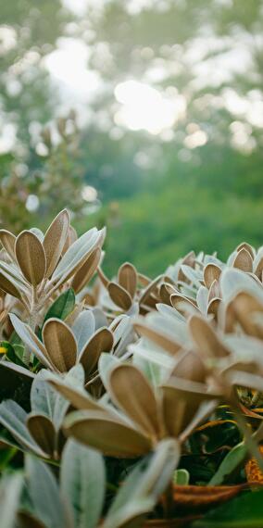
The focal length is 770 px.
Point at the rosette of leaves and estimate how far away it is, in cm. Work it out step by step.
Position in the image: (132, 412)
Endpoints: (68, 416), (214, 405)
Span in pixels = sqrt((214 - 68)^2 + (416 - 405)^2) = 146 px
Actual span ≈ 11.5 cm
Depth = focal length * actual span / span in pixels = 770 * 11.5 / 146 = 60.7 cm
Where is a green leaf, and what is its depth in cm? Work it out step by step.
Position in the image: (230, 464)
Endpoints: (213, 484), (244, 446)
Span in pixels = sqrt((244 - 213)^2 + (484 - 446)^2) = 49 px
Actual span ≈ 4.4 cm
Depth = focal length * actual span / span in pixels = 770 * 4.4 / 49 = 69.1 cm
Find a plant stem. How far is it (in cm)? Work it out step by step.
Position in the image: (31, 323)
Endpoints: (27, 366), (35, 287)
Span in pixels = sqrt((35 - 27)^2 + (366 - 287)^2) = 79 px
Actual span ≈ 9.0 cm
Depth = focal length * actual span / span in pixels = 770 * 9.0 / 79 = 87.7 cm
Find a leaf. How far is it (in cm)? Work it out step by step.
Position in the image: (106, 433)
Endpoints: (65, 420), (150, 449)
Span in pixels = sqrt((150 - 65)^2 + (449 - 420)^2) = 90 px
Actual span ≈ 6.9 cm
Depth = focal length * actual span / span in pixels = 770 * 6.9 / 90 = 59.0 cm
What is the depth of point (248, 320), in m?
0.592
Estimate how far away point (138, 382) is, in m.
0.604
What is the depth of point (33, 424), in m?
0.658
